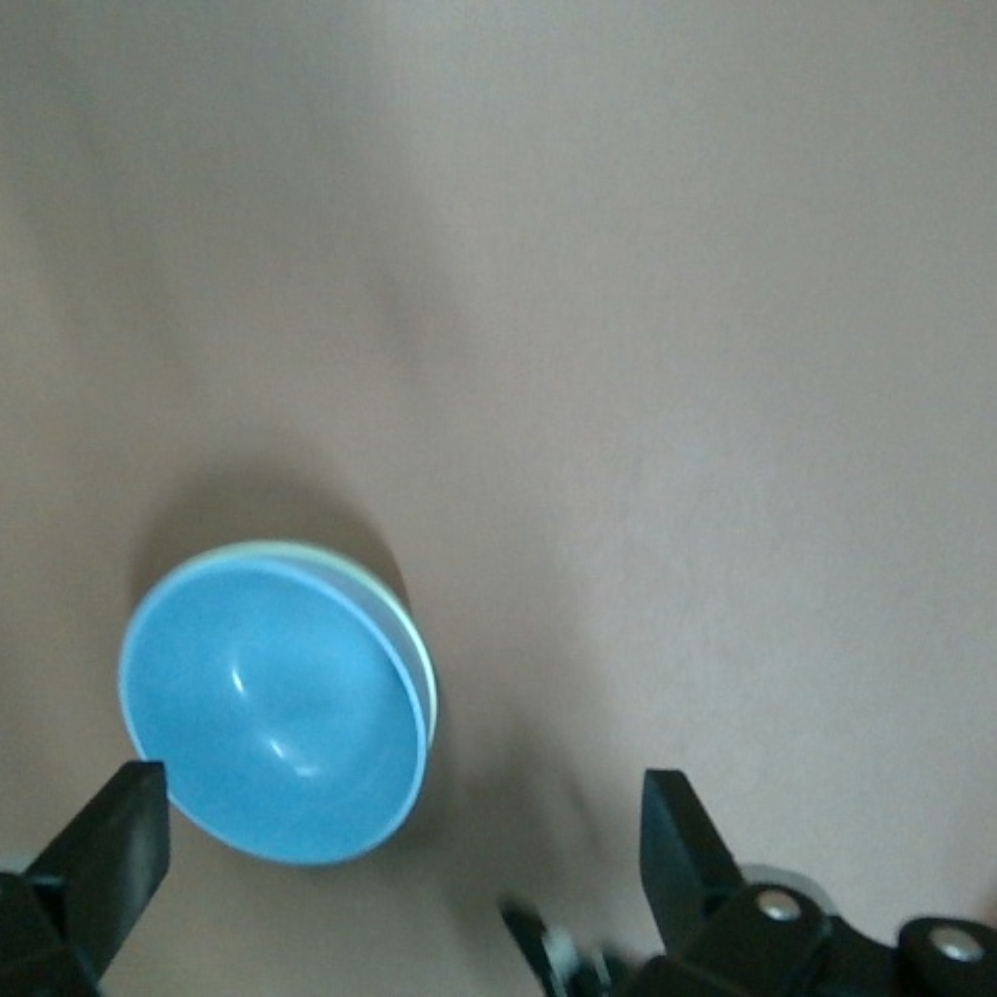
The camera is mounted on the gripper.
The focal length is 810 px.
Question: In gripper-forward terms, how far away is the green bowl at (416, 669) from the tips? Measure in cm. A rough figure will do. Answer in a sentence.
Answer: Only counting the approach direction, the green bowl at (416, 669) is forward of the fingertip plane by 18cm.

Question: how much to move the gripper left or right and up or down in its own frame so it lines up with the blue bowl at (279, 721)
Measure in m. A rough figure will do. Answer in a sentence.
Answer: To line the gripper up with the blue bowl at (279, 721) in its own frame, it should move 0.07m to the left and 0.06m down.

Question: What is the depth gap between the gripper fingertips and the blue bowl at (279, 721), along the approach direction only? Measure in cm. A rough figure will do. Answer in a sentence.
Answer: Ignoring sideways offset, the blue bowl at (279, 721) is ahead of the fingertips along the approach axis by 21cm.

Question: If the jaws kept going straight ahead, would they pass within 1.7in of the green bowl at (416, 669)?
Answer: yes

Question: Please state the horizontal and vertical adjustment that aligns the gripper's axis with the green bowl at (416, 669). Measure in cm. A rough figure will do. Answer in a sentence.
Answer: The in-plane displacement from the gripper axis to the green bowl at (416, 669) amounts to 1cm to the left and 2cm down.

